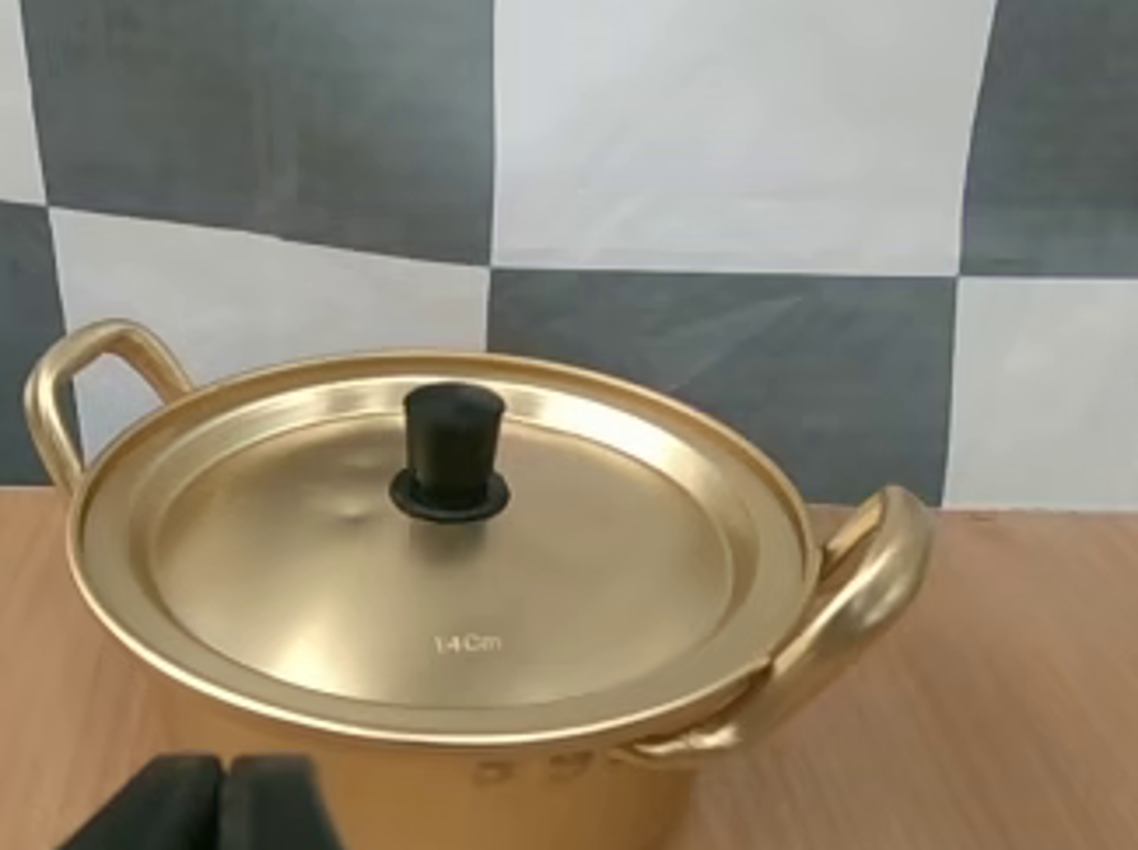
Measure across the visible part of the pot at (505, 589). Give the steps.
True size ≈ 15.2 cm
Opposite edges: (91, 607), (838, 671)
Size in pixels = √((838 - 91)² + (671 - 607)²) = 750 px
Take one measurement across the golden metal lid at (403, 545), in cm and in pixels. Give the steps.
True size ≈ 16.7 cm
Opposite edges: (72, 519), (812, 577)
Size in pixels = √((812 - 72)² + (577 - 519)²) = 742 px
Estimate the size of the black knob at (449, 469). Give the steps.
True size ≈ 3.2 cm
Opposite edges: (449, 383), (449, 519)
Size in pixels = 519 - 383 = 136 px
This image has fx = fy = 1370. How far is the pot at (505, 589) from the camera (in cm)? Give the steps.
Distance = focal length × true size / size in pixels = 1370 × 15.2 / 750 = 27.8 cm
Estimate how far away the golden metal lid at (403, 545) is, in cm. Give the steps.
Distance = focal length × true size / size in pixels = 1370 × 16.7 / 742 = 30.8 cm
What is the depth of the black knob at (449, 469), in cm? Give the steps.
Distance = focal length × true size / size in pixels = 1370 × 3.2 / 136 = 32.2 cm
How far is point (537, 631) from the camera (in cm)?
28.4
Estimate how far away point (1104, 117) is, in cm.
43.6
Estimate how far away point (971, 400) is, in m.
0.460
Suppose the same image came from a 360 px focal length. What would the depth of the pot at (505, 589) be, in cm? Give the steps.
Distance = focal length × true size / size in pixels = 360 × 15.2 / 750 = 7.3 cm
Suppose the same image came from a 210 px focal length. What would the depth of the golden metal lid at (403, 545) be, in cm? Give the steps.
Distance = focal length × true size / size in pixels = 210 × 16.7 / 742 = 4.7 cm
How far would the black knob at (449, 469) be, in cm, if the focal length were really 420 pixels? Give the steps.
Distance = focal length × true size / size in pixels = 420 × 3.2 / 136 = 9.9 cm
